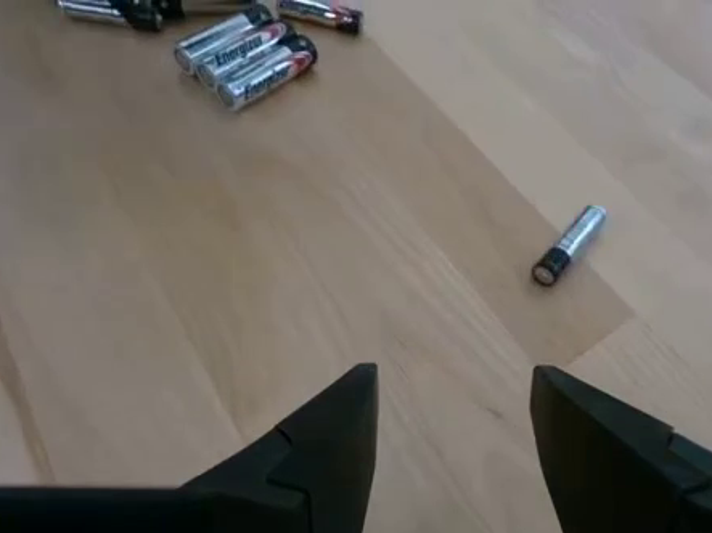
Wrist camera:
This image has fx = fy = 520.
(1) Which piece, left or right, would the small battery at pixel (564, 251) land in if the picture were sliced top to bottom at a point between the small battery at pixel (564, 251) and the shiny metallic battery at pixel (240, 55)?
Solution: right
(2) With pixel x increasing to the right, is the image centre's x minus the shiny metallic battery at pixel (240, 55)'s x-coordinate positive or negative?
Solution: positive
